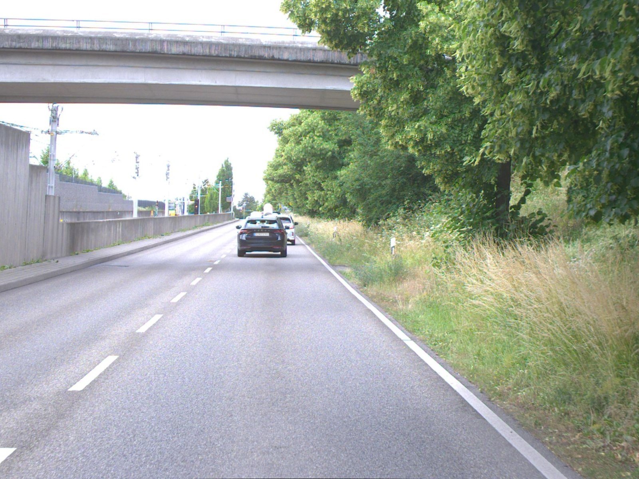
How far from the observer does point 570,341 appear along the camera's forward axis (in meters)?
11.9

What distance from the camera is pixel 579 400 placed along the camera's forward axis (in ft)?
36.3

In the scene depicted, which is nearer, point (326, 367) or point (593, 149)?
point (593, 149)

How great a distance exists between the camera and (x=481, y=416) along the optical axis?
1063cm

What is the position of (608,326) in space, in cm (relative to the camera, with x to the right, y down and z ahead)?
(227, 68, 1081)

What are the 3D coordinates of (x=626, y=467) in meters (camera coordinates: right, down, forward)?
(1.92, 1.41, 8.58)

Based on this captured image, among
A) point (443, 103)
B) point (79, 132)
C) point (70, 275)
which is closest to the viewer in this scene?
point (443, 103)

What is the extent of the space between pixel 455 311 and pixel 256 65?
19.7 meters

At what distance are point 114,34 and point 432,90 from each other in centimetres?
1661

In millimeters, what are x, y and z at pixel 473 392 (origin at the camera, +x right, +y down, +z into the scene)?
(1364, 1339, 12114)

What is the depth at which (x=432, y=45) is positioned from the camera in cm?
2372

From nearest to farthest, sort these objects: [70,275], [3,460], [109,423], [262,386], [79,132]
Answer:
[3,460], [109,423], [262,386], [70,275], [79,132]

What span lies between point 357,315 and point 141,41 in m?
18.0

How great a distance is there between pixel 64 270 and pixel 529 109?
901 inches

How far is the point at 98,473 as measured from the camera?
321 inches

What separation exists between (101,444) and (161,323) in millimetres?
10253

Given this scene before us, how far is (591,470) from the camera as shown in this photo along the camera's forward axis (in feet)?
27.9

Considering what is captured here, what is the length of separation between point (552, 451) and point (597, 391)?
1354 millimetres

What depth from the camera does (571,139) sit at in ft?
37.9

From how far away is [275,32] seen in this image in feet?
125

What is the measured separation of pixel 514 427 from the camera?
33.0ft

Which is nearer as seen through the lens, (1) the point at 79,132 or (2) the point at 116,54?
(2) the point at 116,54

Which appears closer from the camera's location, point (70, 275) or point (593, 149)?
point (593, 149)
